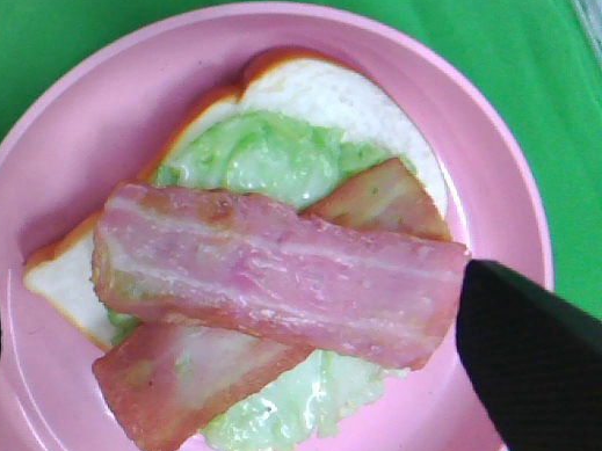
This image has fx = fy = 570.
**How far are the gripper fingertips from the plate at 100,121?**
Something like 9.6 cm.

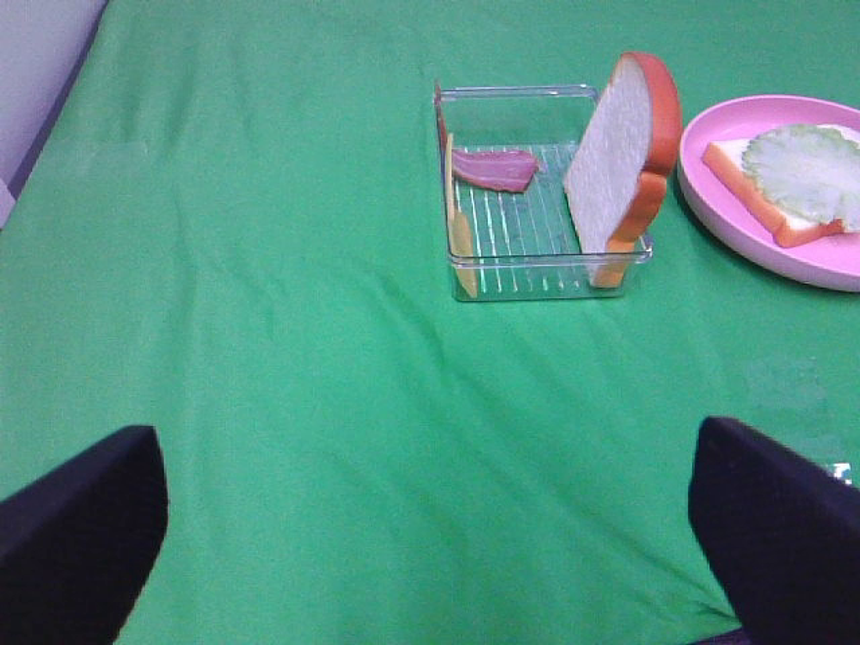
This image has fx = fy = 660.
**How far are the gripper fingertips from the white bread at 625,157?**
Something like 34.0 cm.

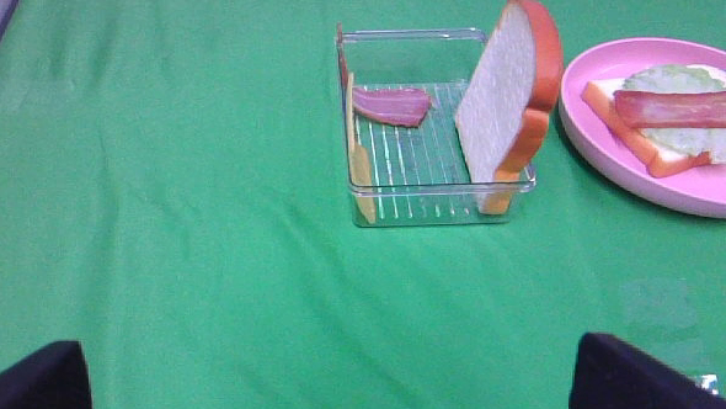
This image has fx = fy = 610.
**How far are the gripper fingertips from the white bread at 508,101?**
Something like 34.3 cm.

